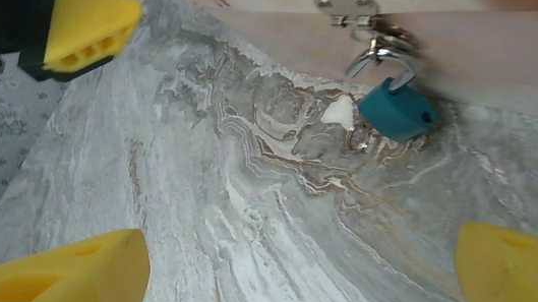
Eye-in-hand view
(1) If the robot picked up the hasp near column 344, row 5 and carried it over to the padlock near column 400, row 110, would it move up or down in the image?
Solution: Down
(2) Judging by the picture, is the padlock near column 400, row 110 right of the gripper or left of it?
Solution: Right
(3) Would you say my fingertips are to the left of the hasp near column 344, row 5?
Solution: Yes
